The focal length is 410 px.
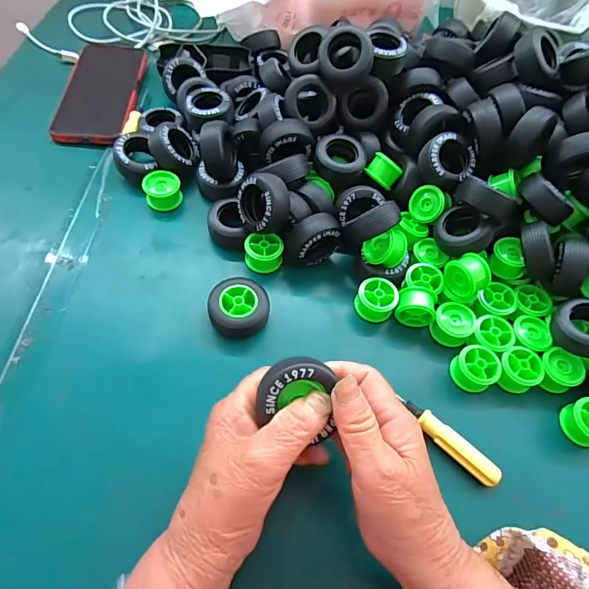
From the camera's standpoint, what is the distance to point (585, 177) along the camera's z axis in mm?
354

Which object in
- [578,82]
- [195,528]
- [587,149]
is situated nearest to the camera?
[195,528]

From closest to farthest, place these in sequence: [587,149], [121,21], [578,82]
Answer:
[587,149]
[578,82]
[121,21]

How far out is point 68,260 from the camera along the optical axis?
14.67 inches

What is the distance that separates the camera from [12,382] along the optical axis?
0.307 meters

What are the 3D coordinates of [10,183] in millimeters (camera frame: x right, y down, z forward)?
(-279, -109, 416)

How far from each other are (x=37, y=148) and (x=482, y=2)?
560 millimetres

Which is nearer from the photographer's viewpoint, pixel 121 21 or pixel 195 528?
pixel 195 528

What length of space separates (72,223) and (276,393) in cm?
28.9

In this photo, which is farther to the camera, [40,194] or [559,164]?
[40,194]

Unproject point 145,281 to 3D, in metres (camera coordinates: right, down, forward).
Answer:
(-0.131, -0.011, 0.367)

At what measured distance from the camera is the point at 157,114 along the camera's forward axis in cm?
45.9

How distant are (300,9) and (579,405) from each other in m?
0.552

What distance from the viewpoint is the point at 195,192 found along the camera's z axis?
0.429 meters

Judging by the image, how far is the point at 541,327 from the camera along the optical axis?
1.153 feet

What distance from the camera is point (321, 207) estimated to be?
0.373 m

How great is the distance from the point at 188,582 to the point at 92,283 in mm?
255

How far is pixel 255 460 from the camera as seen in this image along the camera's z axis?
0.204 m

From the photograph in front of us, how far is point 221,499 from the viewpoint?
20.1 cm

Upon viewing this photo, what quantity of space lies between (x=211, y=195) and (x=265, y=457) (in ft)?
0.932

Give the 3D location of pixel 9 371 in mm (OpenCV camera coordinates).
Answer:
(-215, 58, 311)

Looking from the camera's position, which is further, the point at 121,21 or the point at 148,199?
the point at 121,21

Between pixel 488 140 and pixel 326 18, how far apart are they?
0.336 m
